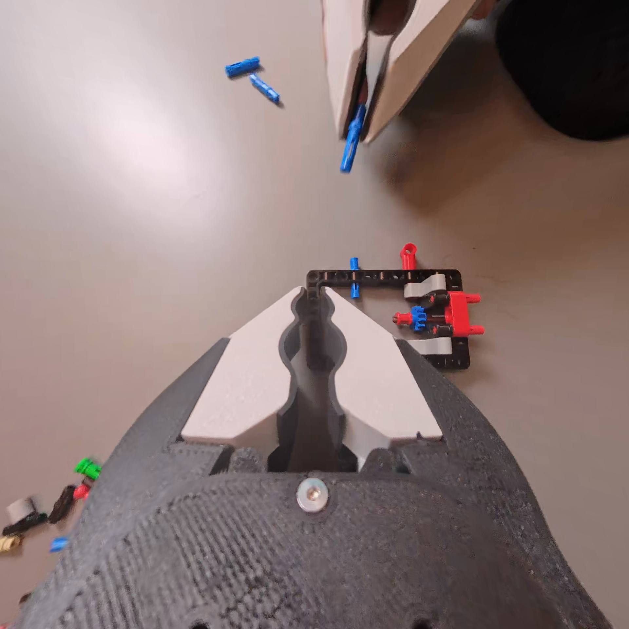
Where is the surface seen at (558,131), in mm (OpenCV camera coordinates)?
(170, -127, 184)

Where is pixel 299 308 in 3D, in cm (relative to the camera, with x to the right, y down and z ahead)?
(-0.7, -0.3, 12.2)

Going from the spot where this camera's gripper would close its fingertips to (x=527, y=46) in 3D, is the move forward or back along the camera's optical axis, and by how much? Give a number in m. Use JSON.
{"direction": "forward", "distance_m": 0.026}

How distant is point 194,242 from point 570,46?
27.4 centimetres

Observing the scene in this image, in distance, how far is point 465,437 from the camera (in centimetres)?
6.4

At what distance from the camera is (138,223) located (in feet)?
0.52

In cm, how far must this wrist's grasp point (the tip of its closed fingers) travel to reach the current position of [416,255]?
6.8

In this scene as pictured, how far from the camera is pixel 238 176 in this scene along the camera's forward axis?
0.17 metres

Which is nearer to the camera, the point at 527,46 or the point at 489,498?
the point at 489,498

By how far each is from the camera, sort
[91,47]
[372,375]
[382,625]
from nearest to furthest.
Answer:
[382,625] < [372,375] < [91,47]

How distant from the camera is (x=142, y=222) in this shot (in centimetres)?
15.8

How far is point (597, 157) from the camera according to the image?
18.2cm

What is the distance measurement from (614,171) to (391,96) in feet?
0.64

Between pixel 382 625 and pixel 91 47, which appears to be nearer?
pixel 382 625

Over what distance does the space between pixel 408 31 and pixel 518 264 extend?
0.457ft

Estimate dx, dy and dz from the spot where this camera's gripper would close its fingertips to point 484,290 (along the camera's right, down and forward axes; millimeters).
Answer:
(104, 0, 9)

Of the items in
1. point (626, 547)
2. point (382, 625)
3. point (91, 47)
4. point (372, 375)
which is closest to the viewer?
point (382, 625)

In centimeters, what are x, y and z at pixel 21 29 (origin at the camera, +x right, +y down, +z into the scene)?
(-19.4, -18.8, 17.5)

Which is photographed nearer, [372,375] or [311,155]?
[372,375]

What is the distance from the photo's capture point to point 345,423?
0.07 meters

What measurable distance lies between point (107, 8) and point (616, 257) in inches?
14.91

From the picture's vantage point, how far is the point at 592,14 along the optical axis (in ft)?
0.58

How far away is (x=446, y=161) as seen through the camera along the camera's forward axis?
176 millimetres

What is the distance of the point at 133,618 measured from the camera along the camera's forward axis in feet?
0.12

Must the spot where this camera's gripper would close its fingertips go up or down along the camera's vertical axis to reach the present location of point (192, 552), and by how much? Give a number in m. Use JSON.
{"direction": "down", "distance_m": 0.053}

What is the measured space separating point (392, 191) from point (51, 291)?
0.688 ft

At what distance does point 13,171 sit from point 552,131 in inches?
13.77
